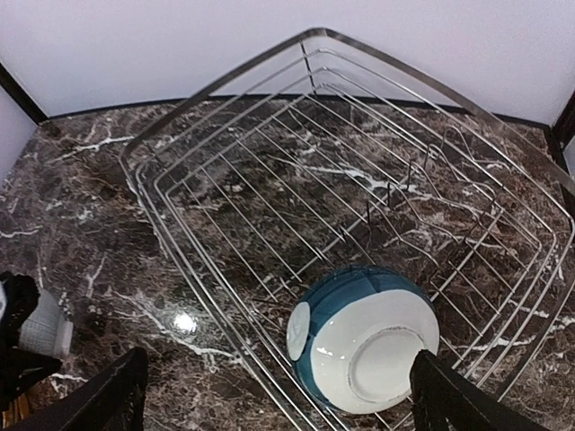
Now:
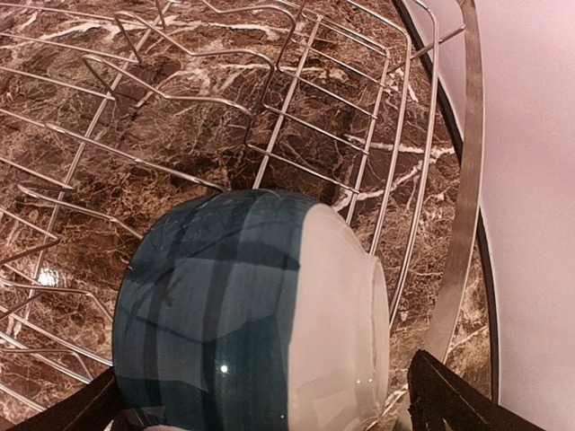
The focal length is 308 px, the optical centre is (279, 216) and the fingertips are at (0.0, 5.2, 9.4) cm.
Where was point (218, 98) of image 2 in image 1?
[435, 255]
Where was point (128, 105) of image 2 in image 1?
[378, 243]
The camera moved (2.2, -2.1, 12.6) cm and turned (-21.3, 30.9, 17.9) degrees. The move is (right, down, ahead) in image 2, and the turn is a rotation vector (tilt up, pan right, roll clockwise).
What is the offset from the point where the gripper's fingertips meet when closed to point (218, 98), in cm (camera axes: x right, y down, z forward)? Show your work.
In image 1: (435, 255)
Lens distortion: too large to triangulate
Estimated depth ≈ 20.6 cm
Right of the camera ≈ -4.3 cm
Down from the camera ≈ -8.4 cm
From the fingertips = (right, down, depth) - fingertips = (-4.3, -8.4, 20.6) - (0.0, 5.2, 9.4) = (-4.3, -13.6, 11.2) cm
Would closing now pinch that exact spot? no
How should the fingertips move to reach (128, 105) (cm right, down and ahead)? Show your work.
In image 1: (378, 243)
Lens distortion: too large to triangulate
Estimated depth ≈ 19.0 cm
Right of the camera ≈ -10.6 cm
Down from the camera ≈ -7.8 cm
From the fingertips = (right, down, depth) - fingertips = (-10.6, -7.8, 19.0) - (0.0, 5.2, 9.4) = (-10.6, -13.0, 9.6) cm
Would closing now pinch that exact spot? no
